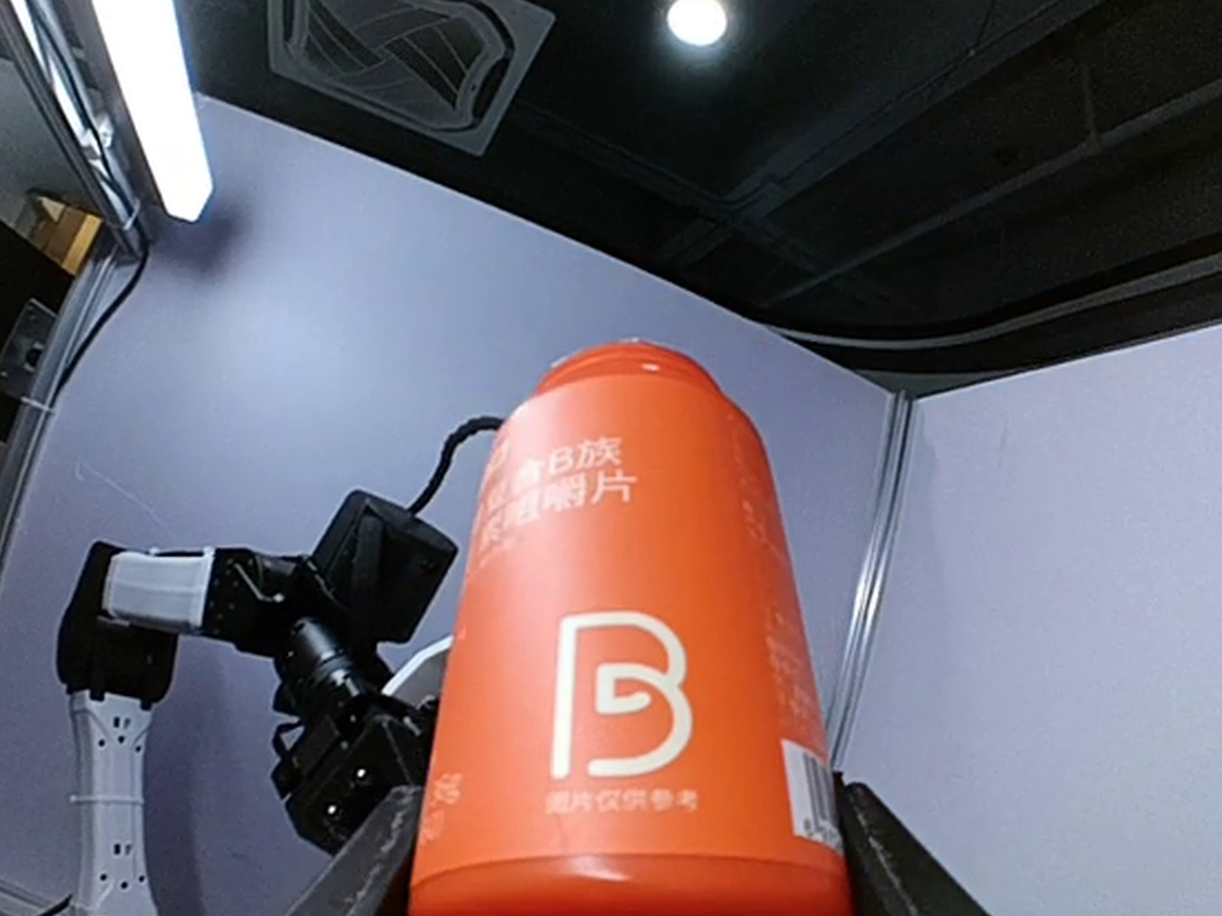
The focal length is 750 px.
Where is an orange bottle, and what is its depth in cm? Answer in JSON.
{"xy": [630, 795], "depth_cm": 6.4}
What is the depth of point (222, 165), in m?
0.73
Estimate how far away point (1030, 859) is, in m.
0.60
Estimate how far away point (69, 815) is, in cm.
56.7
